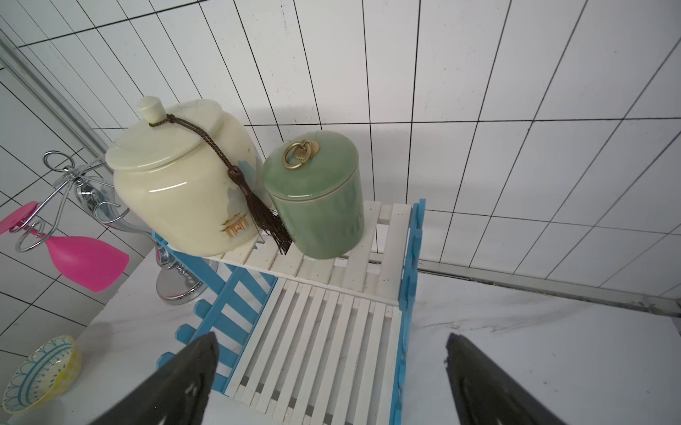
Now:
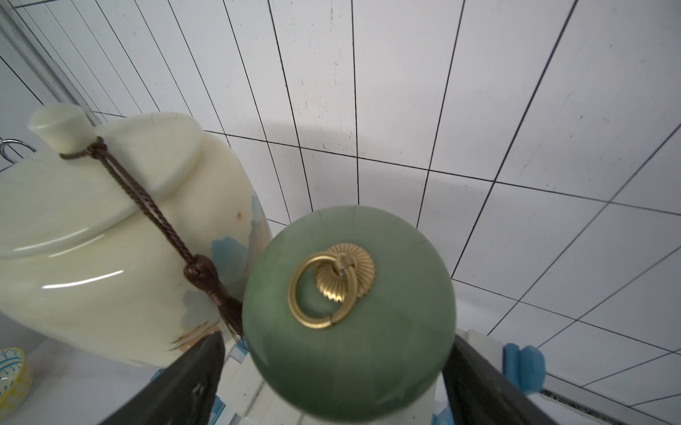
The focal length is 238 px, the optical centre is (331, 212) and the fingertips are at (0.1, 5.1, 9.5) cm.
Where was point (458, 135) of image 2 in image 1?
[381, 93]
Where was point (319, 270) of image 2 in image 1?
[295, 151]
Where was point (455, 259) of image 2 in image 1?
[404, 188]
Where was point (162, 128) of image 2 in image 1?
[201, 106]
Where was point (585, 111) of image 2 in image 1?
[446, 65]
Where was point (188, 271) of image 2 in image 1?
[230, 172]
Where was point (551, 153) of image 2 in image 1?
[437, 95]
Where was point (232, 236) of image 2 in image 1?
[247, 161]
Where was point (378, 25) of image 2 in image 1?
[317, 27]
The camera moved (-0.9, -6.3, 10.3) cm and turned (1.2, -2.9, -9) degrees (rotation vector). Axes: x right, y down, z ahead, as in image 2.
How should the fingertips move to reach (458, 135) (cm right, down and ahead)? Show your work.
In image 1: (381, 93)
Lens distortion: small, but non-square pixels can throw off triangulation
Depth ≈ 22.3 cm
Right of the camera ≈ 11.9 cm
Down from the camera ≈ -6.7 cm
Offset = (right, down, depth) − fingertips = (11.9, -6.7, 22.3) − (0.1, 5.1, 9.5) = (11.8, -11.8, 12.8) cm
Is that point where the fingertips would close? no
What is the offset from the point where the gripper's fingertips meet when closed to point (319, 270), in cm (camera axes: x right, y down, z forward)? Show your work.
In image 1: (295, 151)
Lens distortion: small, but non-square pixels can throw off triangulation
Depth ≈ 8.2 cm
Right of the camera ≈ -0.4 cm
Down from the camera ≈ 1.8 cm
Offset = (right, down, depth) − fingertips = (-0.4, 1.8, 8.2) − (0.1, 5.1, 9.5) = (-0.5, -3.3, -1.3) cm
Is that point where the fingertips would close? no
